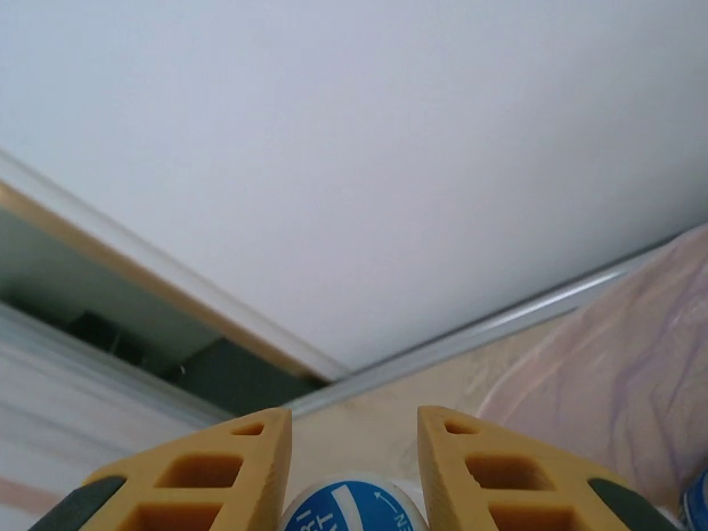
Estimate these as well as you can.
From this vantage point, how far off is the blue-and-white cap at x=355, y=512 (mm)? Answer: 74 mm.
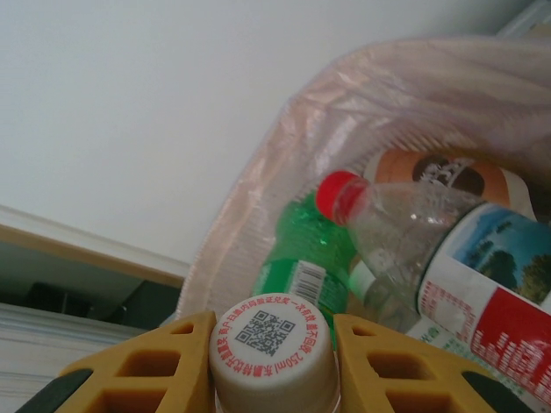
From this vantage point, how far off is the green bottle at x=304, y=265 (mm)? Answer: 213 mm.
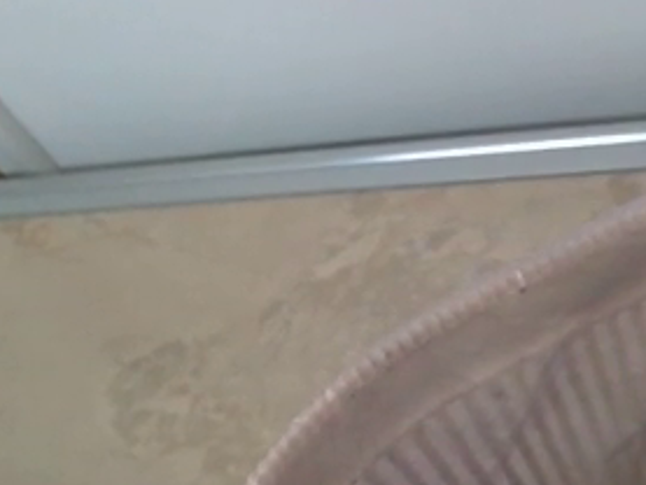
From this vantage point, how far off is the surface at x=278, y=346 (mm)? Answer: 574 mm.
